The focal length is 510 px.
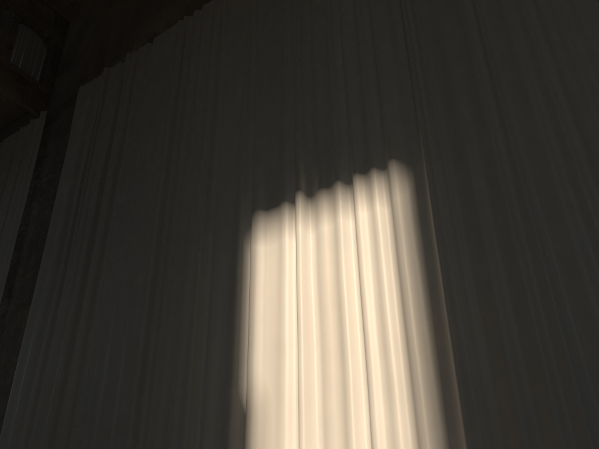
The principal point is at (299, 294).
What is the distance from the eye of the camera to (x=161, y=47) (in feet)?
27.0

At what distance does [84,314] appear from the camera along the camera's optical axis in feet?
21.9

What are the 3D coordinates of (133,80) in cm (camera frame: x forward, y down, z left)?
(835, -346, 270)

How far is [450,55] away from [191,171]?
3.38 meters

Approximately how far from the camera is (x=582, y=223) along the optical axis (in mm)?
3745

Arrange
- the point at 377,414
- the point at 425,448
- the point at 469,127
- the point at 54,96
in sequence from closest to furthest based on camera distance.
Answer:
the point at 425,448, the point at 377,414, the point at 469,127, the point at 54,96

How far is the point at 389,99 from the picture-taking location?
5.16 m

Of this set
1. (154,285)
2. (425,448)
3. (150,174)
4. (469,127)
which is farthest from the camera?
(150,174)

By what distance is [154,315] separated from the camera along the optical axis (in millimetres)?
5925

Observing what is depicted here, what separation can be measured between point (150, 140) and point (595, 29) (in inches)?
221

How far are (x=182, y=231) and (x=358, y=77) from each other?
2.70 meters

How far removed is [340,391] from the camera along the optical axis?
4338 mm

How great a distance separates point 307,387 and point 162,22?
7479 millimetres

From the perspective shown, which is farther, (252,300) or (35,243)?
(35,243)

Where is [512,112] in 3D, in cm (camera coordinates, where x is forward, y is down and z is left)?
(441, -156, -183)

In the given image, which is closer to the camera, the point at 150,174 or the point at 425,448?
the point at 425,448

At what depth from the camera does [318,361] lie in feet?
15.1

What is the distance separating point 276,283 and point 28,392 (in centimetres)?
406

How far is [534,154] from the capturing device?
414cm

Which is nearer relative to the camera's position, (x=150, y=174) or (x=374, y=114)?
(x=374, y=114)

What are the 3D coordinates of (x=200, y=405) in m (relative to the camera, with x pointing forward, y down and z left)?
(5.20, 1.13, 1.00)

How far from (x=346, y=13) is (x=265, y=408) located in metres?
4.59

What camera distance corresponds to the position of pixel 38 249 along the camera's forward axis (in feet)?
27.8
